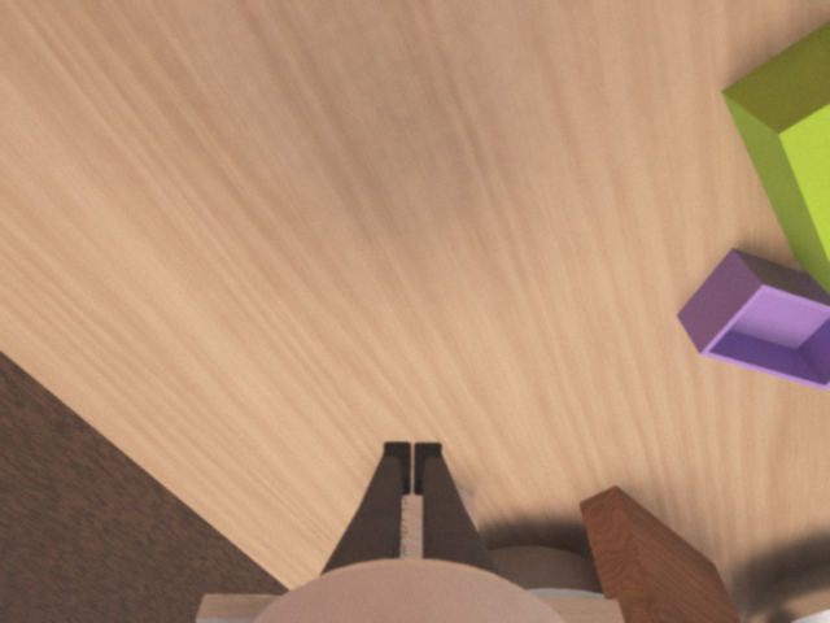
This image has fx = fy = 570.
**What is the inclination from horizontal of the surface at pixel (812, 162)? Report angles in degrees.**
Approximately 0 degrees

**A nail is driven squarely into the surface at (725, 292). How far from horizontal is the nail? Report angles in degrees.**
Approximately 0 degrees

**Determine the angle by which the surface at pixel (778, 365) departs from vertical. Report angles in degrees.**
Approximately 1 degree

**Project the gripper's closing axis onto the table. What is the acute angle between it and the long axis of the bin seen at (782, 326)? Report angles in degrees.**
Approximately 19 degrees

